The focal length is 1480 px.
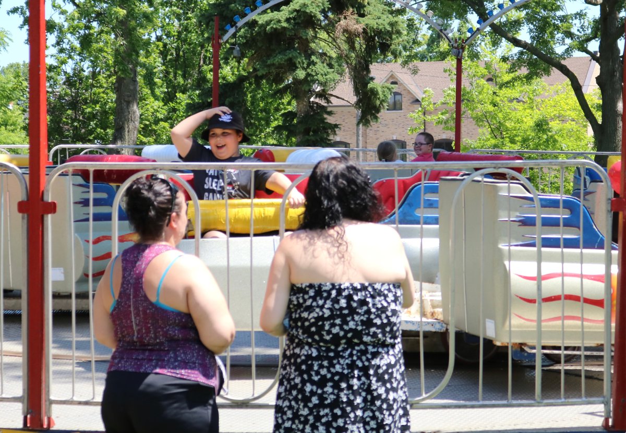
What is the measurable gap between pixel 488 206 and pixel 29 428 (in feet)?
10.4

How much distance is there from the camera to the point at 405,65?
63.8m

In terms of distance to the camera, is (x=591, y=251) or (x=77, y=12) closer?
(x=591, y=251)

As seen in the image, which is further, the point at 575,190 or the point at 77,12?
the point at 77,12

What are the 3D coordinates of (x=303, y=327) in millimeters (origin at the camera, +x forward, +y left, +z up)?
(5525, 34, -413)

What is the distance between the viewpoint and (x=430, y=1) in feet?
162

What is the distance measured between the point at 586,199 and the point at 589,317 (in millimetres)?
7257

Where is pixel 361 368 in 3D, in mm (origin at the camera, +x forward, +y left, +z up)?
(5482, -178, -560)

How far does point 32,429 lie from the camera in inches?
309

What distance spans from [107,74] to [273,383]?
68.9 meters

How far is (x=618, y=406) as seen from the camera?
793 cm

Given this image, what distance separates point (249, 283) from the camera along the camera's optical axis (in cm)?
963

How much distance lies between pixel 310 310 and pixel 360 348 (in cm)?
23

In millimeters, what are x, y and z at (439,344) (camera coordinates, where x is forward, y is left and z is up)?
(11274, -962, -970)

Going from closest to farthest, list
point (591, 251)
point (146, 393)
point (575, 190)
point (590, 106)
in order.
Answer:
point (146, 393) < point (591, 251) < point (575, 190) < point (590, 106)

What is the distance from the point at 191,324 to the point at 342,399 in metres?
0.62

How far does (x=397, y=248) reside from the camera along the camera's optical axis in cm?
571

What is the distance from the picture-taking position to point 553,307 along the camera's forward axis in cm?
925

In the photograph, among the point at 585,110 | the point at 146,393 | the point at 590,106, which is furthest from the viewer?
the point at 590,106

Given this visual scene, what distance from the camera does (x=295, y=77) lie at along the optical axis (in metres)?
48.8

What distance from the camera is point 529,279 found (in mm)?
9149

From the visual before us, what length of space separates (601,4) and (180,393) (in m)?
41.4

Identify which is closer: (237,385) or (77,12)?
(237,385)
